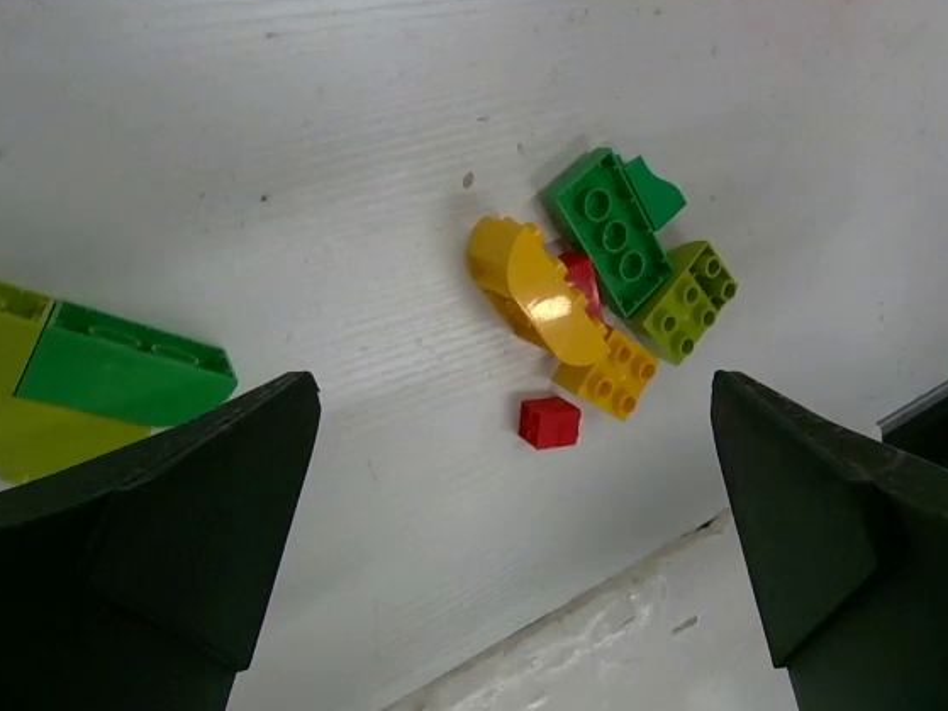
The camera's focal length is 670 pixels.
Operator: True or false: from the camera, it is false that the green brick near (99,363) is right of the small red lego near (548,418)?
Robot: true
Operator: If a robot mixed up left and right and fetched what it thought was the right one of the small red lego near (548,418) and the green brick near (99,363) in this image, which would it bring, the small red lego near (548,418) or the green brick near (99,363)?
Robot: the green brick
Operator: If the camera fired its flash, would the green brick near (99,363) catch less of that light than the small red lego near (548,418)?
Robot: no
